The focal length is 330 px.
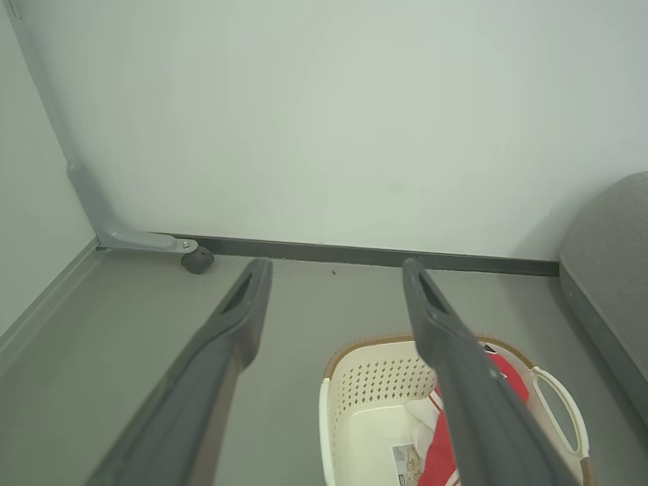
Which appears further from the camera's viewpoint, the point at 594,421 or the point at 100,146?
the point at 100,146

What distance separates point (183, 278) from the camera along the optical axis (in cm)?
70.6

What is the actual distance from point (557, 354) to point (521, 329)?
0.245ft

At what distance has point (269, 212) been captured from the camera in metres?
0.701

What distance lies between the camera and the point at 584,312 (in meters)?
0.595

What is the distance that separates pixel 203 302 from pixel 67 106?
16.63 inches

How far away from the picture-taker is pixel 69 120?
59.5 centimetres

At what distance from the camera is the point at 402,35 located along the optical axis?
0.500m

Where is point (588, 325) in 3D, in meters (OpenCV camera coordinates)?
(0.500, 0.155, 0.590)

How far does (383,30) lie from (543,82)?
0.898 feet

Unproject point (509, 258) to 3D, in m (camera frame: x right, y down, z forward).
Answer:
(0.431, 0.036, 0.749)

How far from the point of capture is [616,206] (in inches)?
22.07

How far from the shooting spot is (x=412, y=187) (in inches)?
25.71

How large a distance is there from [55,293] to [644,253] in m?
1.007

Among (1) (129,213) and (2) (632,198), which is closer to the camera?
(2) (632,198)

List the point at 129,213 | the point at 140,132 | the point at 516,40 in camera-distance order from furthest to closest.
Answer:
the point at 129,213, the point at 140,132, the point at 516,40

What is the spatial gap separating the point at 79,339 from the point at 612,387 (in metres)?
0.962

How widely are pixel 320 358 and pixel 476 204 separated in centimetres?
43.5

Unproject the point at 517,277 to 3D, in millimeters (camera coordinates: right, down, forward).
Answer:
(461, 82, 764)

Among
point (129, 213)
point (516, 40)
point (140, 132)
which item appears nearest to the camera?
point (516, 40)

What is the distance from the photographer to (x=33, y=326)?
55.9 cm

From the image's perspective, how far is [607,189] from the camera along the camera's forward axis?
0.622m

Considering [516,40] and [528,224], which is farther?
[528,224]
